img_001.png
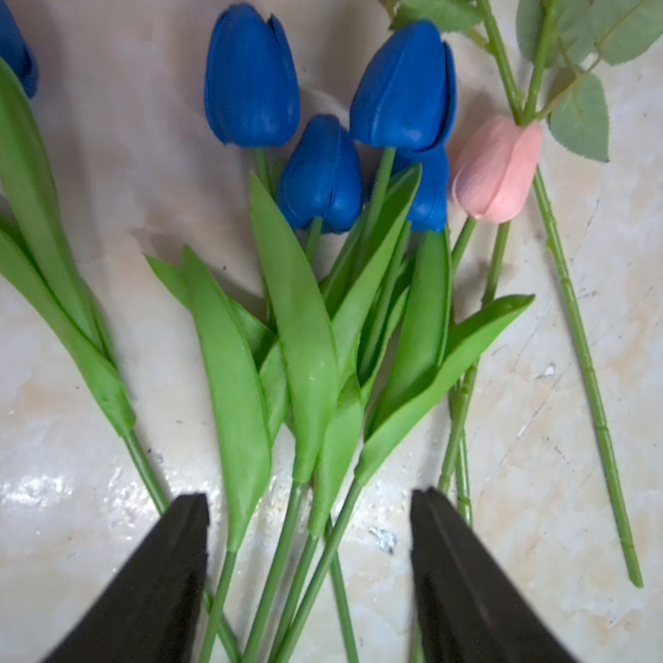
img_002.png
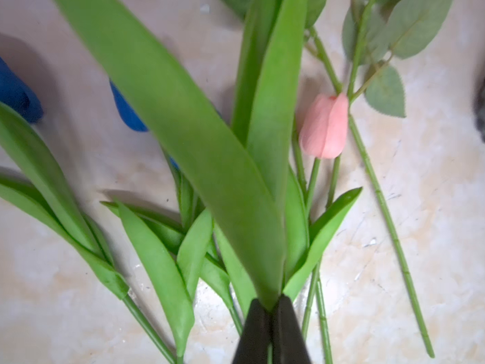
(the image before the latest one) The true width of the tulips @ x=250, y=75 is 3 cm.
